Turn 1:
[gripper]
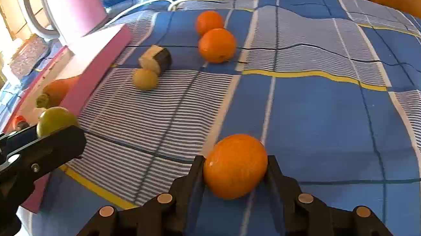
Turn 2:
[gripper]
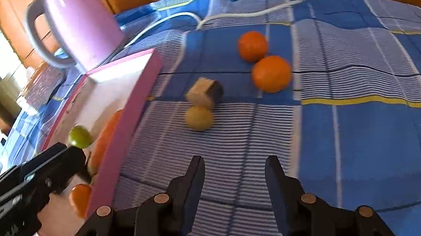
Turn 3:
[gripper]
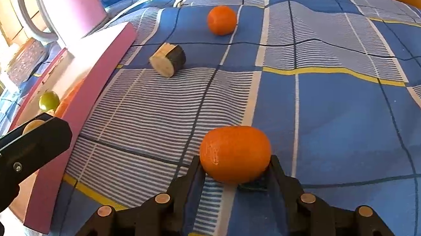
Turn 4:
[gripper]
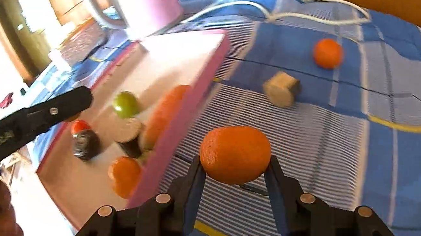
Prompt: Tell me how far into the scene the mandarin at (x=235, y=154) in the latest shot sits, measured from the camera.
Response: It's about 10 centimetres away.

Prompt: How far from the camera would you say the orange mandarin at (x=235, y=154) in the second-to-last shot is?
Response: 10 centimetres, roughly.

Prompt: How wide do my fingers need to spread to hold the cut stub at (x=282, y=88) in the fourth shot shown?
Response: Something like 3 centimetres.

